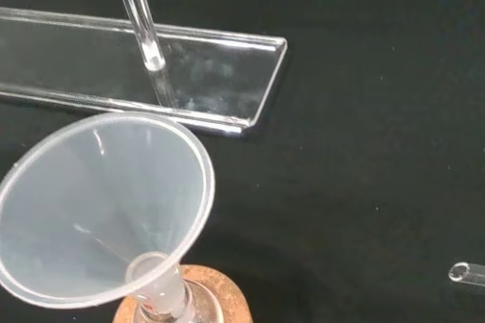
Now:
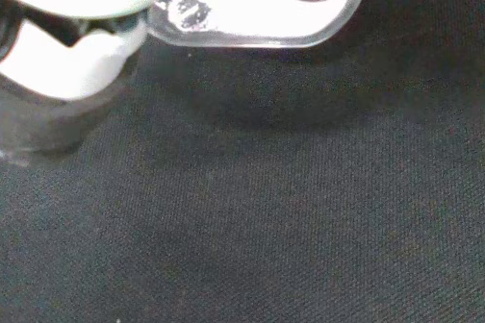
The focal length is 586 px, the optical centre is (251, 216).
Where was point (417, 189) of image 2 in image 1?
out of view
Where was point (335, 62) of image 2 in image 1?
out of view
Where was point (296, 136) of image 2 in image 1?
out of view
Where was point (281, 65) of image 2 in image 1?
out of view
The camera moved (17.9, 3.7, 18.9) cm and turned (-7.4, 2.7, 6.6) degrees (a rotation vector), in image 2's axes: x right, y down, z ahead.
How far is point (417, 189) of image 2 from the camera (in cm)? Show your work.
Match in image 1: out of view, so can't triangulate
Depth ≈ 12.8 cm
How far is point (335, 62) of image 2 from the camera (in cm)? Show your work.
Match in image 1: out of view, so can't triangulate
Depth ≈ 14.5 cm
